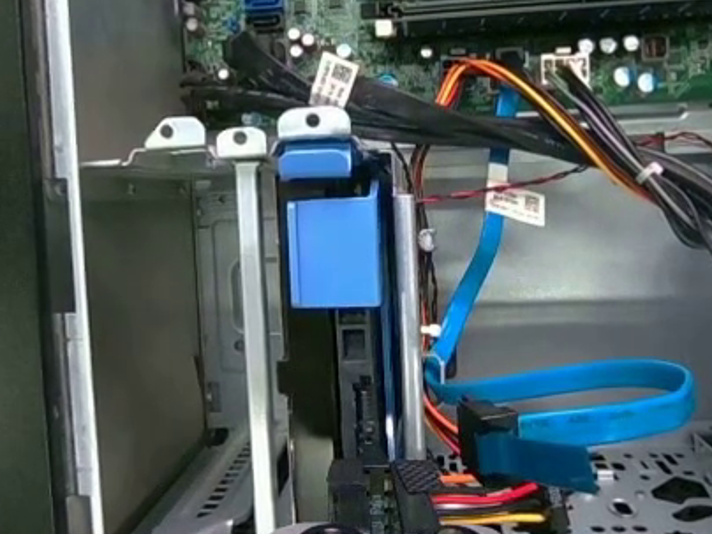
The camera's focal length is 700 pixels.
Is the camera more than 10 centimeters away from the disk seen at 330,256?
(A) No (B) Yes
B

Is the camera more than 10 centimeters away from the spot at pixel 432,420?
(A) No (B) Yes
B

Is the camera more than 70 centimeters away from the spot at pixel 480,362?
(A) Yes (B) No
B

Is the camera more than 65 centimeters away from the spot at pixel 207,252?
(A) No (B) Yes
A

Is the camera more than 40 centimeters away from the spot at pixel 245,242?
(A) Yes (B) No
B

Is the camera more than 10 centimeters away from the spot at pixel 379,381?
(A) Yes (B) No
A

